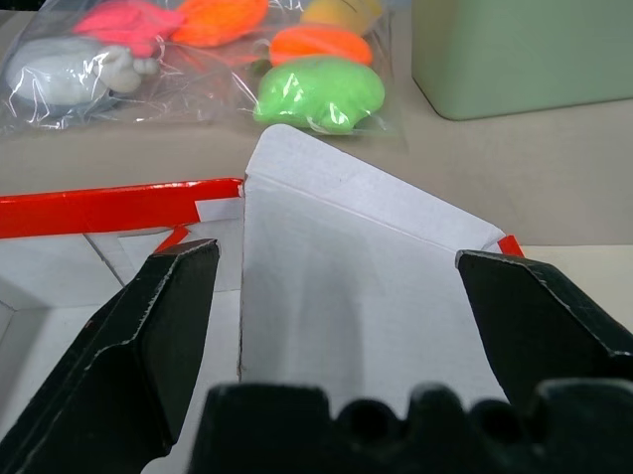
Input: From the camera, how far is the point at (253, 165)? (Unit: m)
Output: about 0.150 m
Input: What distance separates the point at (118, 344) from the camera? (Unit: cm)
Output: about 5.6 cm
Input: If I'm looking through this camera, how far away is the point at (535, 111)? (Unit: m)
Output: about 0.329 m
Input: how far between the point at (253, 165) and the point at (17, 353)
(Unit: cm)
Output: about 15.6 cm
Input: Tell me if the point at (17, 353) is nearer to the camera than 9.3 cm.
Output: no
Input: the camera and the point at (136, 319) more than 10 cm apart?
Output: no
